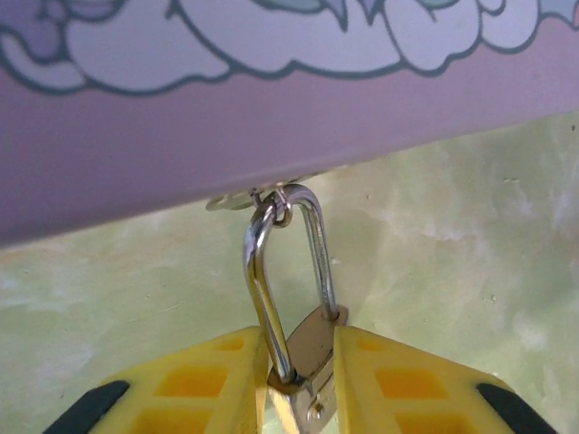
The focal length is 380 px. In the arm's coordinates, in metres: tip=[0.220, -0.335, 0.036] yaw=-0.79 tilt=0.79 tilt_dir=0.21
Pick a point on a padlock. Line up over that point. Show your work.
Padlock: at (301, 381)
Spot straight below the gripper: (266, 309)
Error right in the picture ≈ 0.001 m
Error up in the picture ≈ -0.016 m
Picture right, in the arm's axes = (cos(yaw), sin(yaw)) = (cos(-0.79), sin(-0.79)) = (0.704, -0.710)
Picture up, in the arm's axes = (-sin(yaw), cos(yaw)) = (0.710, 0.704)
Move = error right · picture right + error up · picture up = 0.001 · (0.704, -0.710) + (-0.016) · (0.710, 0.704) = (-0.011, -0.012) m
New position = tip + move = (0.220, -0.335) + (-0.011, -0.012) = (0.209, -0.347) m
Length of the move = √((-0.011)² + (-0.012)²) = 0.016 m
Already lined up (within 0.02 m)? 0.016 < 0.02, so yes
